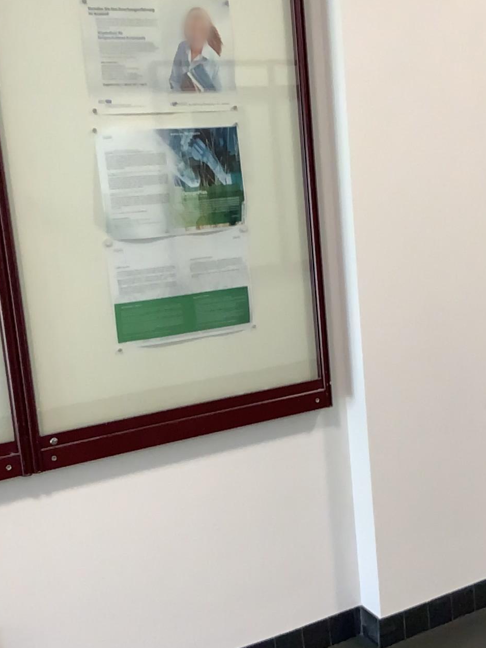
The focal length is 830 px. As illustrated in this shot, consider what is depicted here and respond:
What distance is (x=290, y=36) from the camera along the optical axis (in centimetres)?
241

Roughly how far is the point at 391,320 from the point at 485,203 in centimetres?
52

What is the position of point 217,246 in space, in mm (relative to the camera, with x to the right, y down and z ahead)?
(-73, -220, 2366)

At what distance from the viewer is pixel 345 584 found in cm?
272

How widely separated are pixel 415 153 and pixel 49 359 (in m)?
1.25

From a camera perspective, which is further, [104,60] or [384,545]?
[384,545]

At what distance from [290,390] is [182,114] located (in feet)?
2.84

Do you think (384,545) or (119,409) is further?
(384,545)

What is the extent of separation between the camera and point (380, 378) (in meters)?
2.54

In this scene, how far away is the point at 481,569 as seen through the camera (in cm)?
284

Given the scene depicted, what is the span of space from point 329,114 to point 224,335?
0.72 m

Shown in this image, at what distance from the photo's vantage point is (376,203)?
8.15 feet

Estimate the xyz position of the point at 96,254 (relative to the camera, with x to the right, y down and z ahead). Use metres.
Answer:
(-0.39, -0.18, 2.21)

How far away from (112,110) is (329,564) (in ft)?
5.10

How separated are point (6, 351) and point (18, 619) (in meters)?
0.73

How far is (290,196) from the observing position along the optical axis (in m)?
2.45

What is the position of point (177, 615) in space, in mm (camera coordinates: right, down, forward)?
(-190, 857, 2459)

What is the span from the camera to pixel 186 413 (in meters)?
2.36

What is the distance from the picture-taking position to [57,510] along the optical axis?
227 cm

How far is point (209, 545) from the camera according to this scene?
2.48 metres
